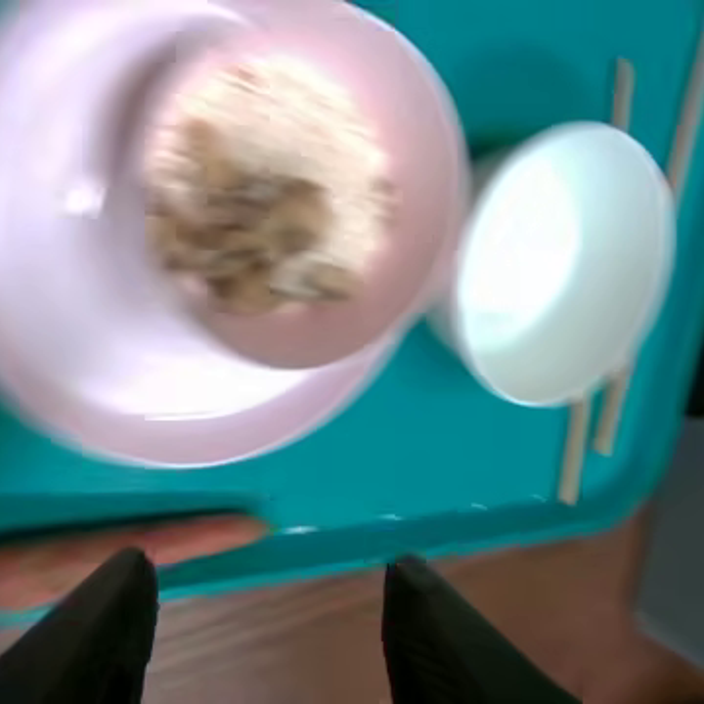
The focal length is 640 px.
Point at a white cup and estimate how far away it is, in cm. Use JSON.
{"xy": [554, 294], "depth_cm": 31.1}
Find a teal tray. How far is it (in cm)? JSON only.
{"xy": [419, 478], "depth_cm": 33.0}
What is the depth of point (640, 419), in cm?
38.7
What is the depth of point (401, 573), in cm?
8.5
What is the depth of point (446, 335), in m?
0.273
